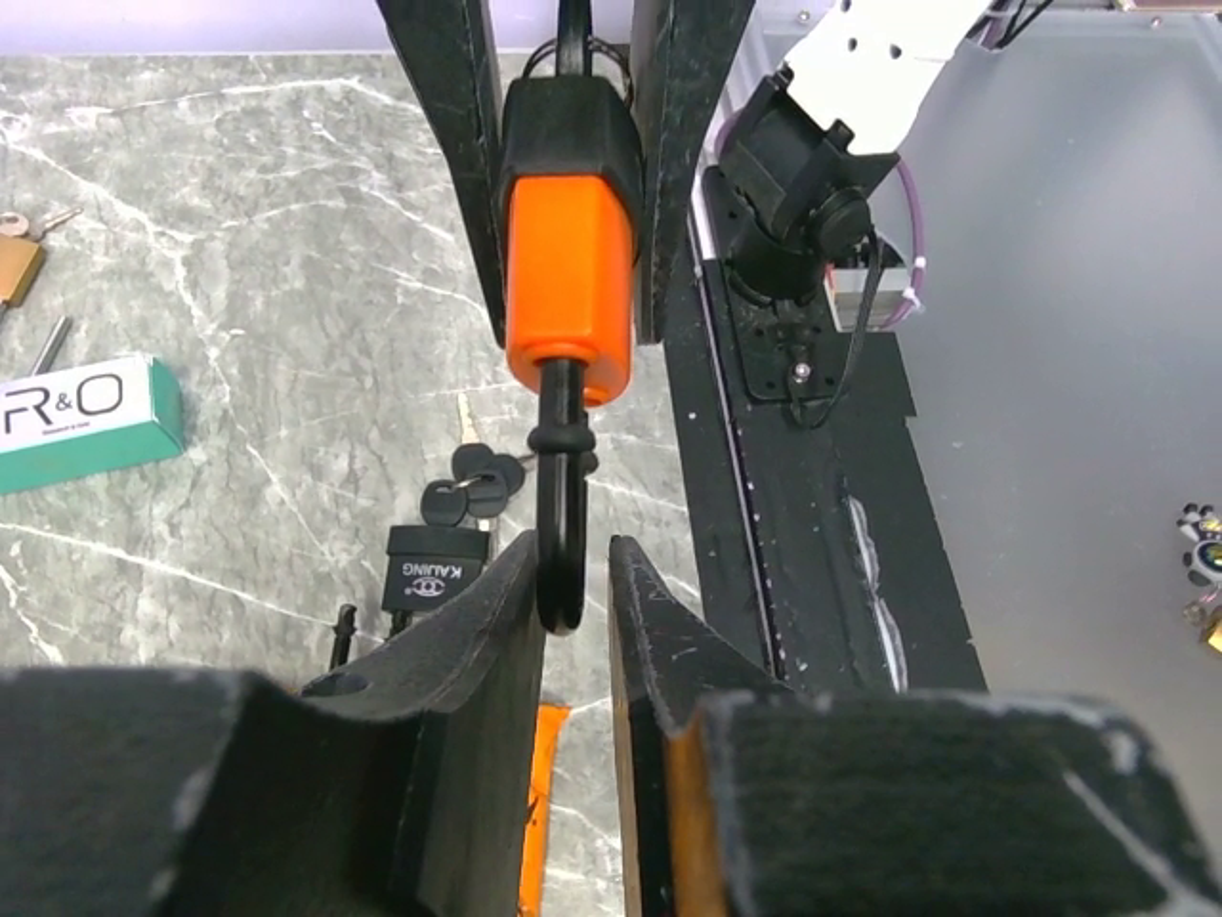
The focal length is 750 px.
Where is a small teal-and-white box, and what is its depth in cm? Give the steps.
Location: (107, 415)
Opposite edges: (74, 369), (97, 472)
Size in the image = √((97 − 74)² + (472 − 369)²) = 106 px
Physical size ≈ 5.9 cm
Distance = focal length × physical size ÷ size in the image = 750 × 5.9 ÷ 106 = 41.7 cm
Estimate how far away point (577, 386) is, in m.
0.11
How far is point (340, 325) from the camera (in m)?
0.49
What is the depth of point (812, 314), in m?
0.51
